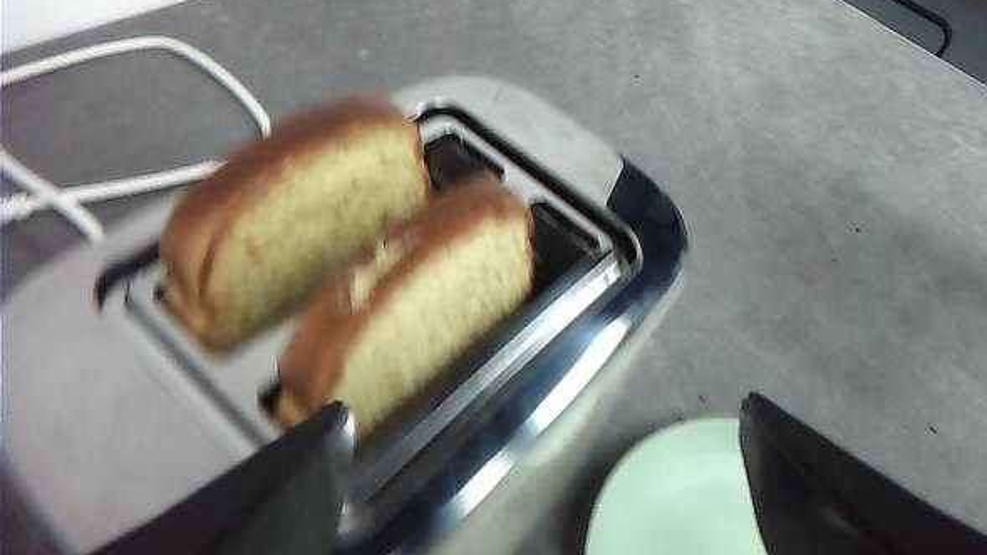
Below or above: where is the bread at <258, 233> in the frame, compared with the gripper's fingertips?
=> above
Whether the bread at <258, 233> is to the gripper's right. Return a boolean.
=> false
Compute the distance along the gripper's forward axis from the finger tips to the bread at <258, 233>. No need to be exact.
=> about 13 cm
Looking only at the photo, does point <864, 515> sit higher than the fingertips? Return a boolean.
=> false
